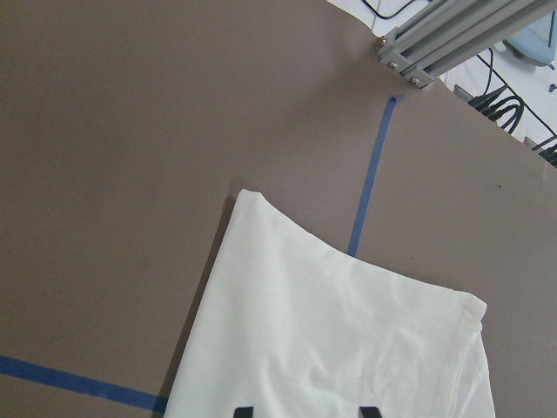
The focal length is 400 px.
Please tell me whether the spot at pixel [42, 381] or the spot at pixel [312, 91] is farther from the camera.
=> the spot at pixel [312, 91]
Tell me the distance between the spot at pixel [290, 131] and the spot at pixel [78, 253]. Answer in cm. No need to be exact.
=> 21 cm
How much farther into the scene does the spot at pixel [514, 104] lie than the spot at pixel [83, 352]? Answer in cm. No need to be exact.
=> 33 cm
